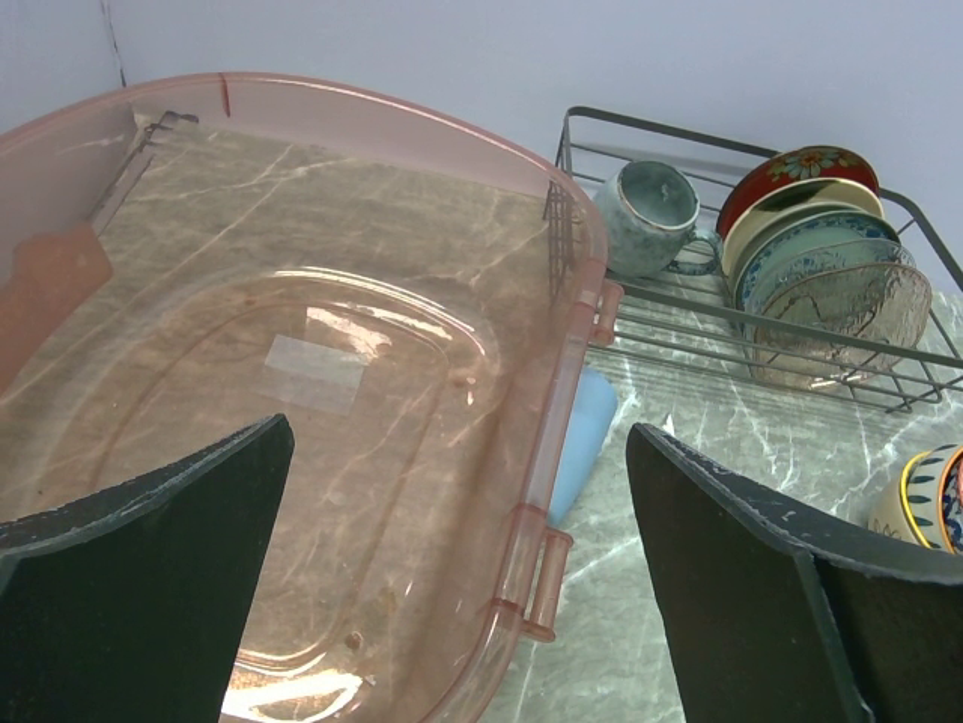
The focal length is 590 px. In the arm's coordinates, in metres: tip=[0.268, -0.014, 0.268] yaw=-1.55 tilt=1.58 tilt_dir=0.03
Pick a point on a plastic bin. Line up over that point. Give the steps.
Plastic bin: at (238, 247)
Where the gripper would land: (362, 673)
Error right in the image ≈ -0.156 m
Error up in the image ≈ 0.326 m
Image right, in the arm's axes = (cos(yaw), sin(yaw)) = (cos(-1.55), sin(-1.55)) = (0.021, -1.000)
Image up, in the arm's axes = (-sin(yaw), cos(yaw)) = (1.000, 0.021)
Move = error right × image right + error up × image up = -0.156 × (0.021, -1.000) + 0.326 × (1.000, 0.021) = (0.323, 0.163) m
Goal = tip + move = (0.268, -0.014) + (0.323, 0.163) = (0.591, 0.149) m
Length of the move = √(0.323² + 0.163²) = 0.362 m
Lined up already (within 0.02 m)? 0.362 ≥ 0.02, so no
